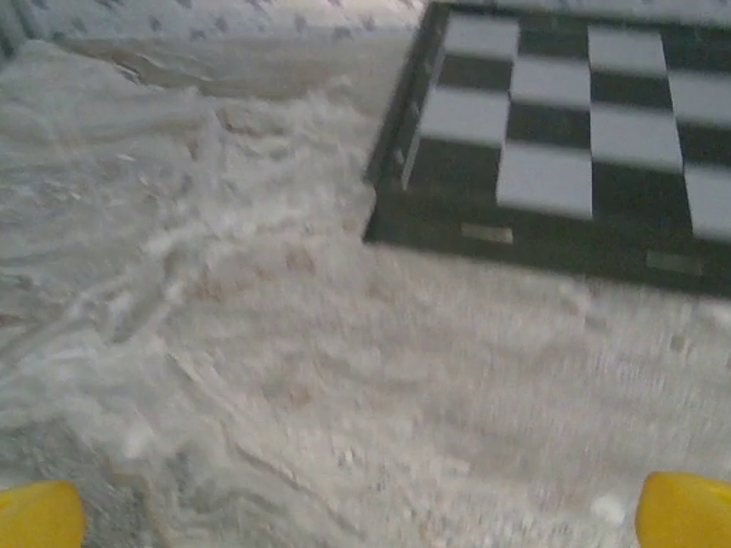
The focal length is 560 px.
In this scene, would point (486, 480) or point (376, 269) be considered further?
point (376, 269)

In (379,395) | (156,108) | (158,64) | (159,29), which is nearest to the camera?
(379,395)

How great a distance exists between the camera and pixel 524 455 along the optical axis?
8.24 inches

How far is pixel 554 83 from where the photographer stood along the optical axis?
0.985 feet

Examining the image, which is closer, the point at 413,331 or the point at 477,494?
the point at 477,494

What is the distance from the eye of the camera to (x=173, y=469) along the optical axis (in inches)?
8.10

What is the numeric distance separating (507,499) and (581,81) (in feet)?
0.717

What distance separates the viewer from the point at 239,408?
0.223 m

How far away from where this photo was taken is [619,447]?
21.0 cm

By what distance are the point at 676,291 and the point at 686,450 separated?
0.252 ft

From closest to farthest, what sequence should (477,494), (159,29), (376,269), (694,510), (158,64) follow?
1. (694,510)
2. (477,494)
3. (376,269)
4. (158,64)
5. (159,29)

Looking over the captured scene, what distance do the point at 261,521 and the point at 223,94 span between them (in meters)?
0.279

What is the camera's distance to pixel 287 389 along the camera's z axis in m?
0.228

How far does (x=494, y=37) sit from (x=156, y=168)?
211 mm

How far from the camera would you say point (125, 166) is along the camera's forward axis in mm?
323

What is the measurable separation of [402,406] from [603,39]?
0.814 feet

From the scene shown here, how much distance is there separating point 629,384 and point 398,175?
0.132 metres

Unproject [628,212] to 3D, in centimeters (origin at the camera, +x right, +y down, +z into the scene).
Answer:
(11.0, -2.6, 23.7)

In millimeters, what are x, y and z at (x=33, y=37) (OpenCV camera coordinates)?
(-263, -187, 437)

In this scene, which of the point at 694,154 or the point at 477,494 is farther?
the point at 694,154

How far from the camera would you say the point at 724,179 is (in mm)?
250

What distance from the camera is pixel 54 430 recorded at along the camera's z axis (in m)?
0.216

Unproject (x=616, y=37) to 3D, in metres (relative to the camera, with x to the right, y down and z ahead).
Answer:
(0.145, -0.136, 0.329)
